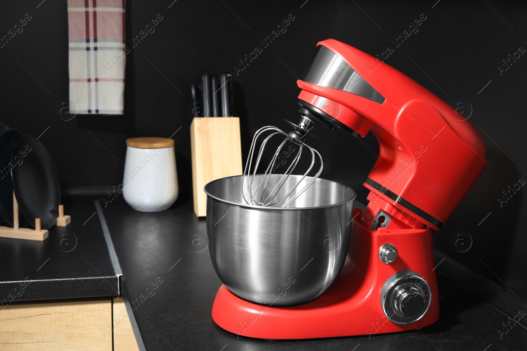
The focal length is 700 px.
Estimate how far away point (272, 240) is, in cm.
98.6
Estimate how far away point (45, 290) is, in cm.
118.3
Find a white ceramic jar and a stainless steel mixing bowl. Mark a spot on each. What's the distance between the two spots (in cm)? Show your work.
White ceramic jar: pixel (150, 174), depth ~ 149.0 cm
Stainless steel mixing bowl: pixel (278, 240), depth ~ 98.6 cm
Offset in the image plane ~ 27.8 cm
Depth offset = 149.0 - 98.6 = 50.4 cm
Distance = sqrt(offset in the image plane**2 + depth offset**2) = sqrt(27.8**2 + 50.4**2) = 57.6 cm
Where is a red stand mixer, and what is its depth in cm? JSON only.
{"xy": [391, 210], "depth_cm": 105.2}
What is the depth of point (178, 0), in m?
1.563
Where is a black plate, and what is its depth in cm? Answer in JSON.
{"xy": [35, 181], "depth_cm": 140.0}
